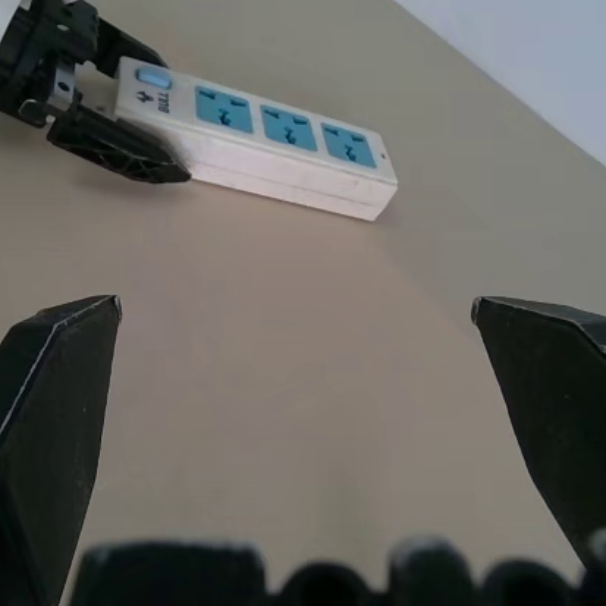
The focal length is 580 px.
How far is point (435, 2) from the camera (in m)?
0.698
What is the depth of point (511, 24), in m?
0.651
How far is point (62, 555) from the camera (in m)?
0.073
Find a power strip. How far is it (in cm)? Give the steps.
Location: (245, 141)
Edge pixels: (116, 104), (396, 187)
Size in pixels = √((396 - 116)² + (187 - 104)²) = 292 px
Actual size ≈ 17.9 cm
Distance = focal length × actual size / size in pixels = 580 × 17.9 / 292 = 35.6 cm
